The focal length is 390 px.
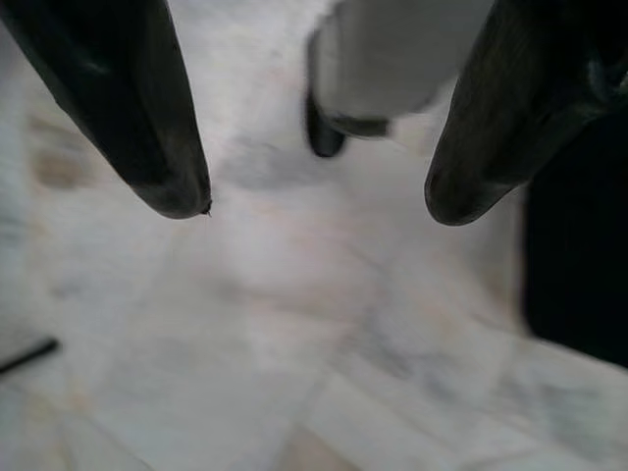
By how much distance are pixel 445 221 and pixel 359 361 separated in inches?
22.44

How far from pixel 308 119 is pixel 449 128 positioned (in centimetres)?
54.3

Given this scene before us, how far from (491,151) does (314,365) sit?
1.981ft

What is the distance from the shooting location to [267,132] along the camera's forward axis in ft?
1.988

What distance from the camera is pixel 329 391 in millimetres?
639

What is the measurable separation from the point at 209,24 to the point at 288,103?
166mm

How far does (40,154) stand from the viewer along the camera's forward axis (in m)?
0.590

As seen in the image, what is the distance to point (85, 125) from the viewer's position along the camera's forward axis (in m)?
0.064

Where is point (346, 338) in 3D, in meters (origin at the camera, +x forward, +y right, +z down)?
(0.636, 0.053, 0.152)

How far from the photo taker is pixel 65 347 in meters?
0.636

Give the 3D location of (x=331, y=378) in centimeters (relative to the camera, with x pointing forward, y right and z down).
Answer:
(63.8, 2.8, 21.8)

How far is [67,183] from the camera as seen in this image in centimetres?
59.5

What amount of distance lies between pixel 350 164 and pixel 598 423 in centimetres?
73.2

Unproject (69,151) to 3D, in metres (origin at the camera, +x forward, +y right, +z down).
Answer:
(0.589, -0.375, -0.143)

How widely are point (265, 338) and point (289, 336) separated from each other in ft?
0.131

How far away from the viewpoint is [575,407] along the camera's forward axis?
2.516 ft

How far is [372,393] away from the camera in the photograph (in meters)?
0.644

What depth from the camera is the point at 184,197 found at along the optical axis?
0.293ft
